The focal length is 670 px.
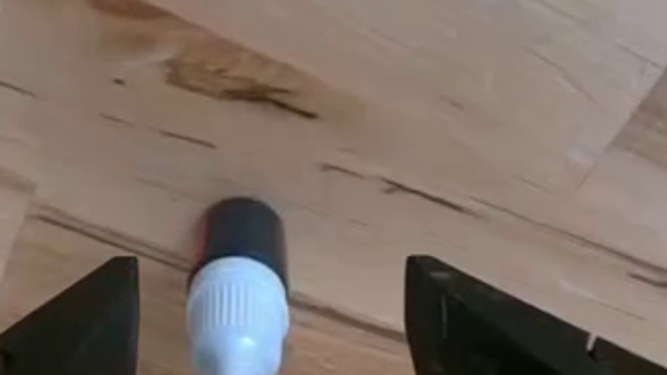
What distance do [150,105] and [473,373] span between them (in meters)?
0.08

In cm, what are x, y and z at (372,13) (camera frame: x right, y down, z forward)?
(0.7, -3.2, 12.4)

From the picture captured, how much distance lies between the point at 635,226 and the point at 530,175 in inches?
1.00

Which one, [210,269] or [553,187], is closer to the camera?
[210,269]

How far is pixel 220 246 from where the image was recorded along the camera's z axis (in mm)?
120

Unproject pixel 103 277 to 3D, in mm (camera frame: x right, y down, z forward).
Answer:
(-33, 13, 92)

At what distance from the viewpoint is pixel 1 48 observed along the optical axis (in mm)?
118

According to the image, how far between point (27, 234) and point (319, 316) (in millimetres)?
66

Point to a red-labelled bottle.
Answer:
[237,296]

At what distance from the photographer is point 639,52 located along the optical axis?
0.13 metres

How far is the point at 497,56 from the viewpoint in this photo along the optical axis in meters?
0.13

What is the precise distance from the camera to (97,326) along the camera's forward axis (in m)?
0.08

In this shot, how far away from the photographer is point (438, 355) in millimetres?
96

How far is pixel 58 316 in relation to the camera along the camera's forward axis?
0.253 feet

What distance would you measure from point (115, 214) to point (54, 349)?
69 mm

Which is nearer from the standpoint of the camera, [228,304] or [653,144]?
[228,304]

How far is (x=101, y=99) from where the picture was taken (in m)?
0.12

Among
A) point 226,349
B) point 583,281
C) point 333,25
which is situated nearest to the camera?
point 226,349
